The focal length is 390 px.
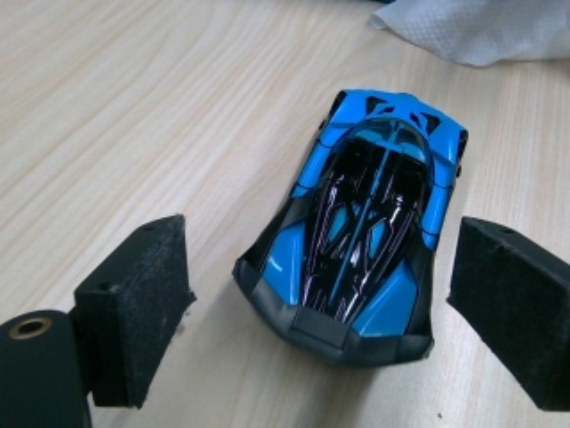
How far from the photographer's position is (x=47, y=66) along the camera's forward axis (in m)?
0.236

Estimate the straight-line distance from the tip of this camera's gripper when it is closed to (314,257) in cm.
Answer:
2.8

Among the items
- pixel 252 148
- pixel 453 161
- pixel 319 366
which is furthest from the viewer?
pixel 252 148

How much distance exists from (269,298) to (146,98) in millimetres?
154

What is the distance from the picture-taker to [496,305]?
7.4 centimetres

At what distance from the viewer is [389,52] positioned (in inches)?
10.03

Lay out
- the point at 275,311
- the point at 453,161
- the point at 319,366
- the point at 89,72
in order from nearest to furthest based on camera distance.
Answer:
the point at 275,311 < the point at 319,366 < the point at 453,161 < the point at 89,72

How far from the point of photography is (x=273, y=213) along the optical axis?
0.183 m

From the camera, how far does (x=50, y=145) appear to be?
7.95 inches

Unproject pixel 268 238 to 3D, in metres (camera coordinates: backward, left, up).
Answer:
(-0.144, 0.006, -0.009)

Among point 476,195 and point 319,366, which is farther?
point 476,195

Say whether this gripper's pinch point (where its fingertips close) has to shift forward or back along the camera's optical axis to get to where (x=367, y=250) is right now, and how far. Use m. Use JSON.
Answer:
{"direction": "forward", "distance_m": 0.028}

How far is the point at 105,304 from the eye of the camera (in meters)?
0.063

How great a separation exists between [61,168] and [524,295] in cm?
20.3

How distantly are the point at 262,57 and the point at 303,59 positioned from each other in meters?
0.026

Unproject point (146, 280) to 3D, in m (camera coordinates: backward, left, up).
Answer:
(-0.072, 0.026, -0.012)

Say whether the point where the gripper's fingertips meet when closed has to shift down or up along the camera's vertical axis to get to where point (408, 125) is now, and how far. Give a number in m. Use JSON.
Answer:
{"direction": "up", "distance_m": 0.049}

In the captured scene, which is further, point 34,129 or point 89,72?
point 89,72

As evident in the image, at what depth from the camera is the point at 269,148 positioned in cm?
20.5

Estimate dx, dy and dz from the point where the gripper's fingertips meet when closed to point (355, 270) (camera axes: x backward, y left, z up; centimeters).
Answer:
(-2.4, -1.5, -1.2)

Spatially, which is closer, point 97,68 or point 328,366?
point 328,366

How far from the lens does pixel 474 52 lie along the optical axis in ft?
0.821

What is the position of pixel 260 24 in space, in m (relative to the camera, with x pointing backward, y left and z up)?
(-0.268, 0.017, 0.132)

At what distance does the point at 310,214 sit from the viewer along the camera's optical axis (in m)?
0.150

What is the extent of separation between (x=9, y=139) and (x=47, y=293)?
0.097 m

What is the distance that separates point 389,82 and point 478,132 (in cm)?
6.1

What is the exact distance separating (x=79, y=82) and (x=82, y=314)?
0.209 metres
